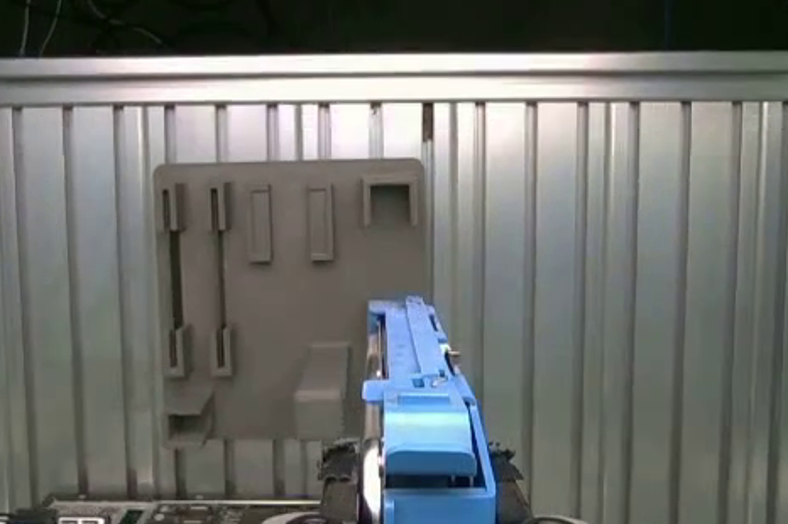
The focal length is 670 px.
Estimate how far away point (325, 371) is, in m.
0.43
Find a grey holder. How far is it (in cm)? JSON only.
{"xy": [274, 251], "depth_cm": 51.0}
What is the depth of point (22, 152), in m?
0.52
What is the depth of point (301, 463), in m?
0.53
